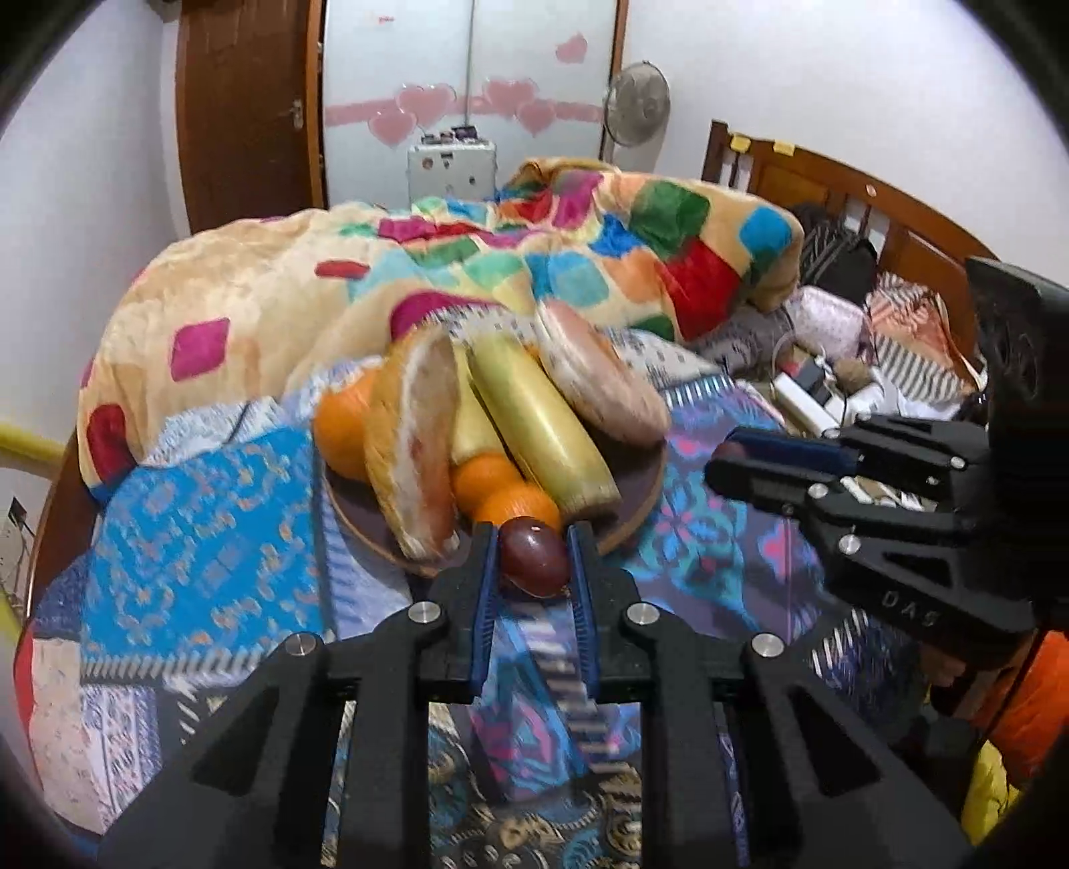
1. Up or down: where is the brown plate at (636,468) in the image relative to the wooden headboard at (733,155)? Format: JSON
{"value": "down"}
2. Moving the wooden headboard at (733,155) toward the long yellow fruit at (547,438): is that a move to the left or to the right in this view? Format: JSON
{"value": "left"}
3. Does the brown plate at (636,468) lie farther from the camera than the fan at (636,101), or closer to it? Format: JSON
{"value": "closer"}
